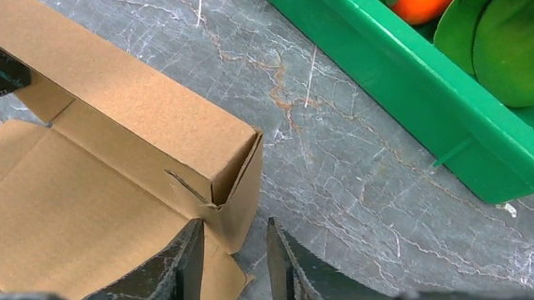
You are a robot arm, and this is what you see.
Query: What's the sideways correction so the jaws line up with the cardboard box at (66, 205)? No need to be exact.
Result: It comes to 90 millimetres to the left.
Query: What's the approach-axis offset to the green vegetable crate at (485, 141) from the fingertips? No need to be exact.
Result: That'd be 24 millimetres.
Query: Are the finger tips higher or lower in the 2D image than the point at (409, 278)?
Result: The finger tips are higher in the 2D image.
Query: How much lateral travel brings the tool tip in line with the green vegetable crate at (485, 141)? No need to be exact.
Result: Approximately 102 millimetres to the right.
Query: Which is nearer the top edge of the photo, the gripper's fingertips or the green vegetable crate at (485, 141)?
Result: The green vegetable crate at (485, 141) is nearer the top of the photo than the gripper's fingertips.
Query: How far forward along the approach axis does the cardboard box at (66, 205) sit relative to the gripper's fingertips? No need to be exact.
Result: About 35 millimetres.
